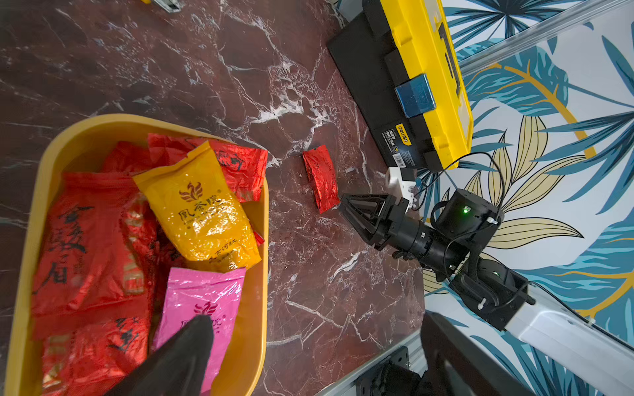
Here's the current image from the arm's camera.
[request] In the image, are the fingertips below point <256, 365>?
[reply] No.
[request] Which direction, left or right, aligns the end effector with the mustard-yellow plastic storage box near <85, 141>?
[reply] Relative to the end effector, the mustard-yellow plastic storage box near <85, 141> falls on the left.
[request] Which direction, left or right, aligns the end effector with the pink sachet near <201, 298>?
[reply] Relative to the end effector, the pink sachet near <201, 298> falls on the left.
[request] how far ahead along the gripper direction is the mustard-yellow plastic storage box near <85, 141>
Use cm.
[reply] Looking down the gripper's axis, the fingertips are behind the mustard-yellow plastic storage box near <85, 141> by 10.3 cm.
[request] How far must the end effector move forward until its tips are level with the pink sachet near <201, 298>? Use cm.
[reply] Along where the gripper points, the separation between its tips and the pink sachet near <201, 298> is 5.5 cm.
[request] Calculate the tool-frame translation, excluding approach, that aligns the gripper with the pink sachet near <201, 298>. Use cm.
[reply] The alignment correction needed for the pink sachet near <201, 298> in gripper coordinates is 8.6 cm to the left and 5.2 cm down.
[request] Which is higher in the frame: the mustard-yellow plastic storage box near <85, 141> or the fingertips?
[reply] The mustard-yellow plastic storage box near <85, 141> is higher in the frame.
